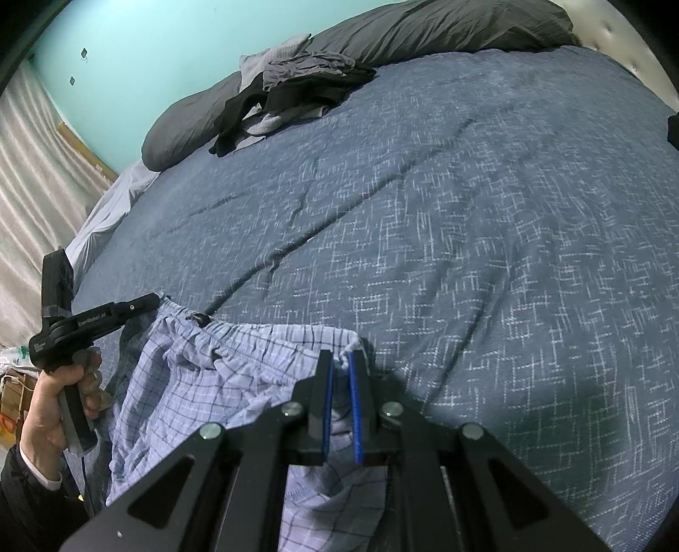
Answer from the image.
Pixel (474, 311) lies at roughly 13.2 cm from the camera.
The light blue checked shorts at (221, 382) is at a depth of 16.5 cm.
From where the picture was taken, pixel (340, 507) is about 9.8 cm away.
